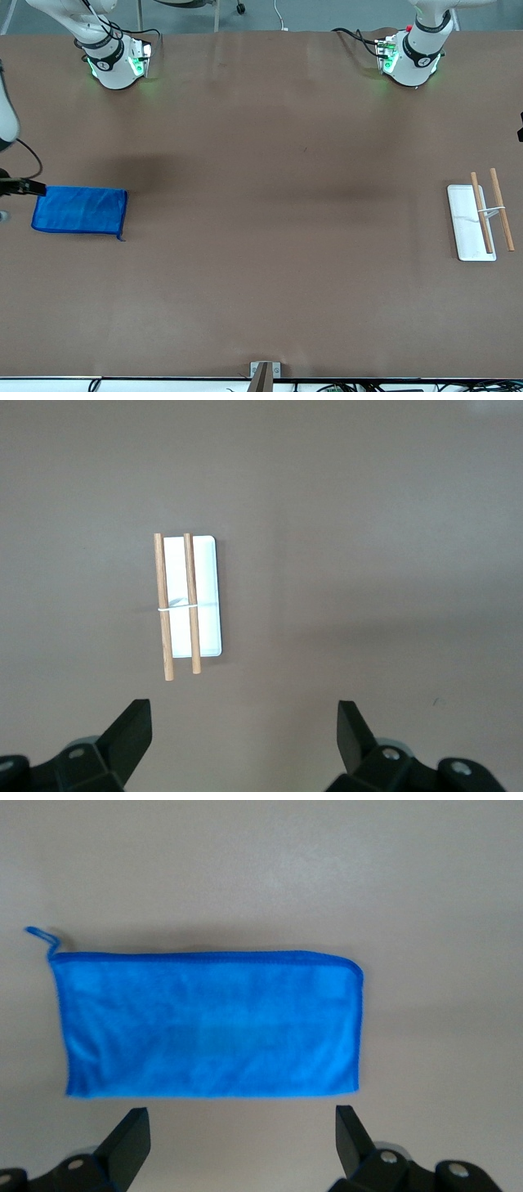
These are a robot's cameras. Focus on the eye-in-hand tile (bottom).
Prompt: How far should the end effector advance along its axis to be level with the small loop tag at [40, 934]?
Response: 13.1 cm more.

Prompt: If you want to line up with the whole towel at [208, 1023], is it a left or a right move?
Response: That's left.

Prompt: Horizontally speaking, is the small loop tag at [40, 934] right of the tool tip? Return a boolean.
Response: false

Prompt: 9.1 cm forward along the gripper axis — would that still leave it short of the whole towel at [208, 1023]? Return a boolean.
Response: true

